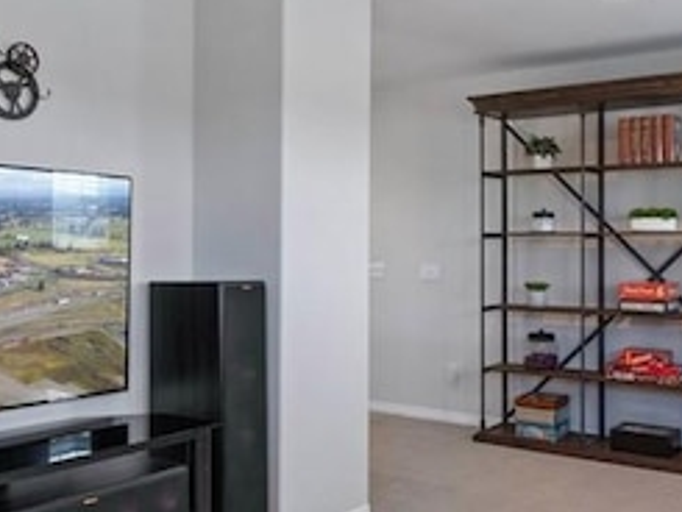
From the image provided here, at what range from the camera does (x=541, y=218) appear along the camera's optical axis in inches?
225

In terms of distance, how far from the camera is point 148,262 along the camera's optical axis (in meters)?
3.64

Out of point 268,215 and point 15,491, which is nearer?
point 15,491

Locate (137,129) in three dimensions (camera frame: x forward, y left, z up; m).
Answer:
(3.61, 0.85, 0.54)

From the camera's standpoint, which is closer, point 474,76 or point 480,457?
point 480,457

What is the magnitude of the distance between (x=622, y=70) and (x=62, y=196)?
3.89m

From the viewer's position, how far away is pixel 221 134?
3.72m

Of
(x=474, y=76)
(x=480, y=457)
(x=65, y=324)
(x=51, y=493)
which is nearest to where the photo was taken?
(x=51, y=493)

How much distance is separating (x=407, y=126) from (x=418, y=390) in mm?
2016

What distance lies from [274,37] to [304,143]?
0.46 metres

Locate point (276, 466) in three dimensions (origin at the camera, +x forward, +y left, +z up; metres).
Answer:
(3.57, 0.26, -0.86)

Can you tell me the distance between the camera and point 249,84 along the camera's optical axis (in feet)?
11.9

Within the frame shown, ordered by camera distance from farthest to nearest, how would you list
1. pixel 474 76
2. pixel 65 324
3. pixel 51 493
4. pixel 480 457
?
pixel 474 76
pixel 480 457
pixel 65 324
pixel 51 493

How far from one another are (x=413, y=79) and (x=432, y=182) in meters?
0.79

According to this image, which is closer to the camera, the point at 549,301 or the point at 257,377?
the point at 257,377

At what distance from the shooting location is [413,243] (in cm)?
650

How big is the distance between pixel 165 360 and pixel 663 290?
3.14 meters

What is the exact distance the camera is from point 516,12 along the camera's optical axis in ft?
14.8

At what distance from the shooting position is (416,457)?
522 centimetres

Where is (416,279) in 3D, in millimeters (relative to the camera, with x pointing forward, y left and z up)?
(6488, -578, -170)

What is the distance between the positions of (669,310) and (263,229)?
9.24 feet

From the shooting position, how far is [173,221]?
12.3 ft

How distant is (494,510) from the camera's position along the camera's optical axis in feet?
13.6
